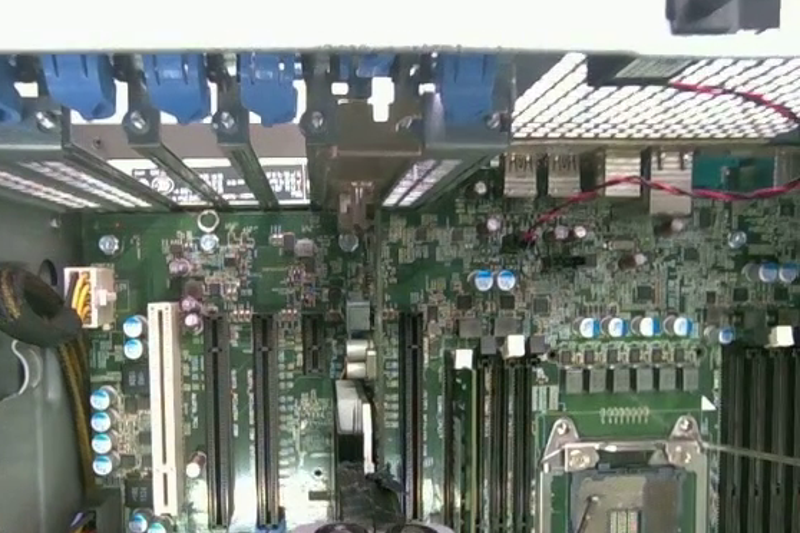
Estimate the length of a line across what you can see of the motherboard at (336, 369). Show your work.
Real size ≈ 27.7 cm
Endpoints: (92, 356), (726, 391)
Apparent size = √((726 − 92)² + (391 − 356)²) = 635 px
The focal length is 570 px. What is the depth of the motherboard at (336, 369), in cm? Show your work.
Depth = focal length × real size / apparent size = 570 × 27.7 / 635 = 24.9 cm
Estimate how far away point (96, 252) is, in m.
0.236
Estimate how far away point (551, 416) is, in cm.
24.6
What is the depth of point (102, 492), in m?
0.235
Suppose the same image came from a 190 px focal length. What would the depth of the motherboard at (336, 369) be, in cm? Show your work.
Depth = focal length × real size / apparent size = 190 × 27.7 / 635 = 8.3 cm
